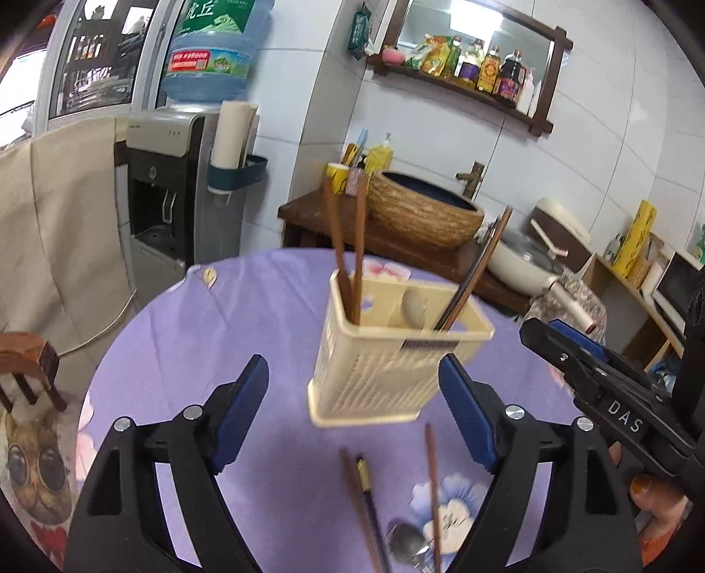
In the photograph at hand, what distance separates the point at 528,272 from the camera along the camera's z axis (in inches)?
24.61

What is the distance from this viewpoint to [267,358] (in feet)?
1.04

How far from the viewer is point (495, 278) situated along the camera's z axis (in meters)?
0.74

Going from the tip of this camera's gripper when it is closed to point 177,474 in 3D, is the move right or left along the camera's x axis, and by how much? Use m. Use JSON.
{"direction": "left", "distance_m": 0.043}

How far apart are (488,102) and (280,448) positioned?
116.5 cm

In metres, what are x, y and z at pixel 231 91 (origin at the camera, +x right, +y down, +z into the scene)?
(-0.341, -0.543, 0.563)

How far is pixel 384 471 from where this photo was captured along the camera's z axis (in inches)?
9.27

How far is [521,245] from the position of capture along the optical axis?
66.8 cm

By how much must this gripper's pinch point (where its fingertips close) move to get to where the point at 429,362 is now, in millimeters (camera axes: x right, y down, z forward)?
(66, 32, 89)

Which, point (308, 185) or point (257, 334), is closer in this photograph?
point (257, 334)

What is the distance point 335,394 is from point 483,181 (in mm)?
1055

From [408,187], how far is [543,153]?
62.2cm

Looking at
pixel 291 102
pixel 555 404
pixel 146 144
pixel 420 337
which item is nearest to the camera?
pixel 420 337

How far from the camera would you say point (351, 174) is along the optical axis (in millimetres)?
964

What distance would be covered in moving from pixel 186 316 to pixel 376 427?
0.29 metres

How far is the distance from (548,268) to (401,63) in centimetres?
87.4

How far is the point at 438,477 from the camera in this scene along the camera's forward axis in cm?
23.5

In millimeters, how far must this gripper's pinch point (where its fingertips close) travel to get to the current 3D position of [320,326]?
264

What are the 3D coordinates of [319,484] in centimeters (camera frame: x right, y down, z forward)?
(-3.2, 19.2, 20.9)

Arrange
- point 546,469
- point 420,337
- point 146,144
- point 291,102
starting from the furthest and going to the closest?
1. point 291,102
2. point 146,144
3. point 546,469
4. point 420,337

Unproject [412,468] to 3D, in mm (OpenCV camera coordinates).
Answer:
(66, 201, 243)

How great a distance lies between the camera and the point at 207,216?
68.0 cm

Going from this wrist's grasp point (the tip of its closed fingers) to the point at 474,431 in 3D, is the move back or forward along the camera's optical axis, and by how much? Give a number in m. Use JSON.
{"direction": "back", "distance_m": 0.056}

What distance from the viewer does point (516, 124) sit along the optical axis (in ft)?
2.63

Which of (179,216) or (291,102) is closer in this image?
(179,216)

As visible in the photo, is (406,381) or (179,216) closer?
(406,381)

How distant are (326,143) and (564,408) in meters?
1.02
